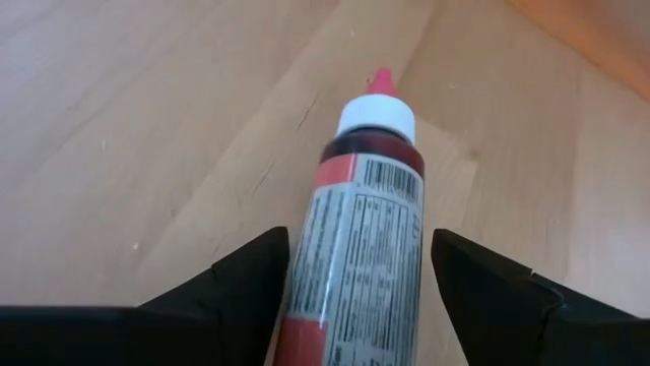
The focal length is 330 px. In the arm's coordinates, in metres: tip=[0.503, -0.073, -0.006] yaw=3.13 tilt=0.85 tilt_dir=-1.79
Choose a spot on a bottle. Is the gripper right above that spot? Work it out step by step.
Bottle: at (358, 244)
Going straight down, the gripper lands at: (358, 243)
Offset right in the image ≈ -0.010 m
Offset up in the image ≈ -0.009 m
Image right, in the arm's axes = (cos(yaw), sin(yaw)) = (cos(3.13), sin(3.13)) = (-1.000, 0.012)
Image up, in the arm's axes = (-sin(yaw), cos(yaw)) = (-0.012, -1.000)
Move = offset right * image right + offset up * image up = -0.010 * (-1.000, 0.012) + (-0.009) * (-0.012, -1.000) = (0.010, 0.009) m
Target = tip + move = (0.503, -0.073) + (0.010, 0.009) = (0.513, -0.064) m
Distance to move = sqrt(0.010^2 + 0.009^2) = 0.013 m
Lined up (within 0.02 m)? 0.013 < 0.02, so yes
